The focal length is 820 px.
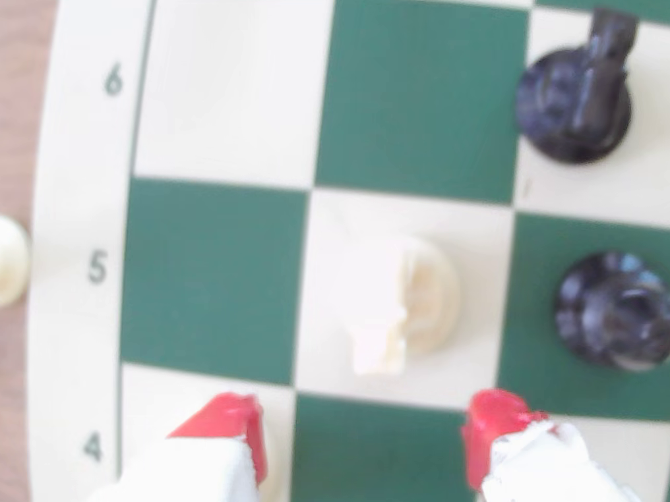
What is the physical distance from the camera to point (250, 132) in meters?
0.15

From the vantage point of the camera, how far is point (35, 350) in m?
0.16

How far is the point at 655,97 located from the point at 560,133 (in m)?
0.03

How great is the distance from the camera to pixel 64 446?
0.532 ft

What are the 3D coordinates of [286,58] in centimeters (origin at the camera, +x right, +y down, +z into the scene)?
(-1.0, -3.6, 15.1)

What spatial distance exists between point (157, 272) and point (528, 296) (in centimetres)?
7.1

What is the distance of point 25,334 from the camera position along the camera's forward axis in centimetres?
16.3

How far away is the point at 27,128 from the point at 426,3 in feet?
0.28

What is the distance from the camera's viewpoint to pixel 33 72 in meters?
0.16

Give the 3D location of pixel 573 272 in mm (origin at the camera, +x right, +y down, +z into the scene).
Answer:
(43, 4, 142)

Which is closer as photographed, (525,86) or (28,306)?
(525,86)

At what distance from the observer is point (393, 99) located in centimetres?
14.9

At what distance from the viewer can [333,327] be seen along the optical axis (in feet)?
0.50

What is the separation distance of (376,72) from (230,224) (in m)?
0.04

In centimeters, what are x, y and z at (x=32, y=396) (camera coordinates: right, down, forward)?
(-6.6, 3.1, 16.3)

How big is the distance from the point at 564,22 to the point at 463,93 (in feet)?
0.08

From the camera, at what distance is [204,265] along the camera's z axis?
6.13 inches

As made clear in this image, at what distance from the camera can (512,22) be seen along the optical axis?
0.14m

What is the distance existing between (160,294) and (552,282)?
75mm
